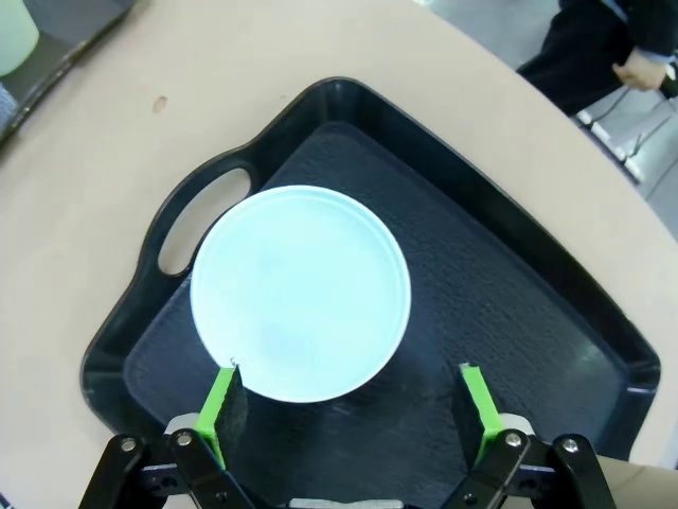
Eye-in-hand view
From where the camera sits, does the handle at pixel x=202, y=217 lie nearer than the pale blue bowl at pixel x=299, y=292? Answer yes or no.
no

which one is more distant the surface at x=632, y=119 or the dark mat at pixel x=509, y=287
The more distant is the surface at x=632, y=119.

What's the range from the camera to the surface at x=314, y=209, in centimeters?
About 19.9cm from the camera.

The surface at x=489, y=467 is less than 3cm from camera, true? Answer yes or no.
no

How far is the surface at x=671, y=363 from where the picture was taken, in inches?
11.4in from the camera.

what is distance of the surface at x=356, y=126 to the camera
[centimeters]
27.3cm from the camera.

